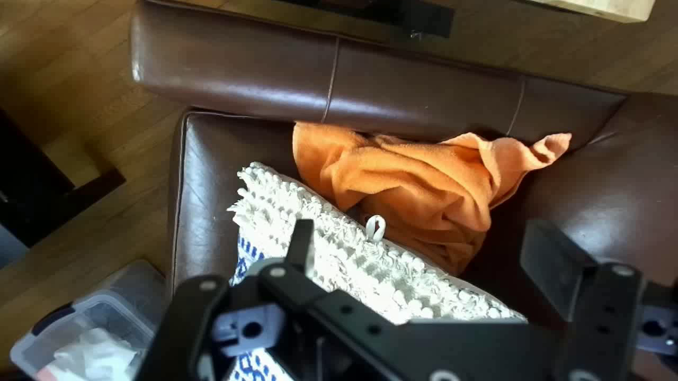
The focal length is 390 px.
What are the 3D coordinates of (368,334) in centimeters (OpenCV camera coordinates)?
(0.6, 3.1, 8.3)

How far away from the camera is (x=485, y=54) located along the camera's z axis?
109.1cm

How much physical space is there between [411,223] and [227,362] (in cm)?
53.1

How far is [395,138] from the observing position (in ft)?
2.026

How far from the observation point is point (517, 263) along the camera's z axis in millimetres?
657

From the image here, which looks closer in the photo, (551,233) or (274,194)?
(551,233)

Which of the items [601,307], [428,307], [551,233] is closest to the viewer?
[601,307]

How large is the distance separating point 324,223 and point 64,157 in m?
0.961

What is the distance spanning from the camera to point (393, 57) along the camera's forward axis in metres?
0.552

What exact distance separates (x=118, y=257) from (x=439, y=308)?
113.7 centimetres

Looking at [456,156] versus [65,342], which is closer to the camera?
[456,156]

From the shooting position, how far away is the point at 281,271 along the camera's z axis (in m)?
0.115

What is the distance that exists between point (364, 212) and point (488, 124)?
0.229 m

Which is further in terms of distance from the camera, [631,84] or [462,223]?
[631,84]

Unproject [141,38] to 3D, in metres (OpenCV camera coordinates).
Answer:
(-0.268, -0.207, 0.521)

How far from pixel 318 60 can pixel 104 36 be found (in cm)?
79.5

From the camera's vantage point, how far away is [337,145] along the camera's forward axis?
2.122 ft

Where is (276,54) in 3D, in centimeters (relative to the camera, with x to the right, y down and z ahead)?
(-9.2, -19.2, 54.3)

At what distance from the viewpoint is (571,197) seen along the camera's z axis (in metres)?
0.593

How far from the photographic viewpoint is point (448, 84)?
557 mm

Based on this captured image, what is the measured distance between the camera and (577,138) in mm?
586

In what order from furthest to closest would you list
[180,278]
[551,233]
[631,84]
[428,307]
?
[631,84], [180,278], [428,307], [551,233]

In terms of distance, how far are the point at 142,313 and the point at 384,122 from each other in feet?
2.858
